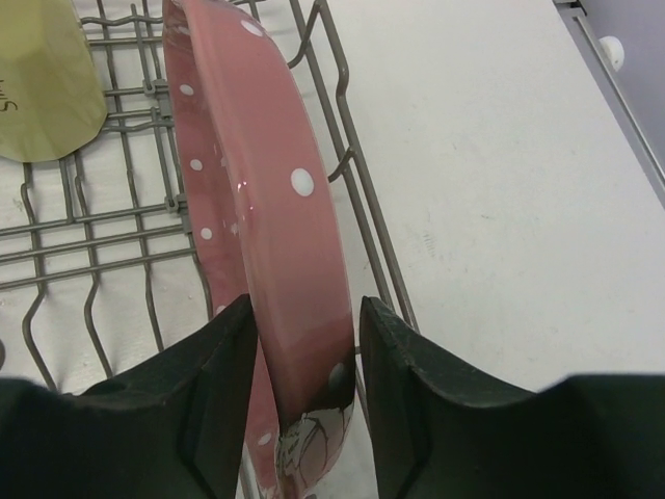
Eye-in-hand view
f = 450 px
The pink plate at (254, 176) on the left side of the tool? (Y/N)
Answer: Y
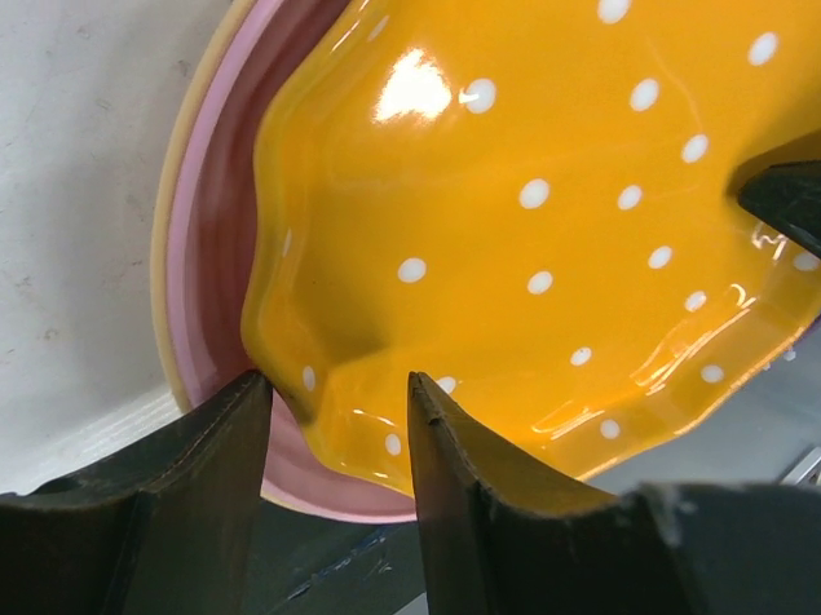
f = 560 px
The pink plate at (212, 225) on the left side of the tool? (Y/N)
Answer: Y
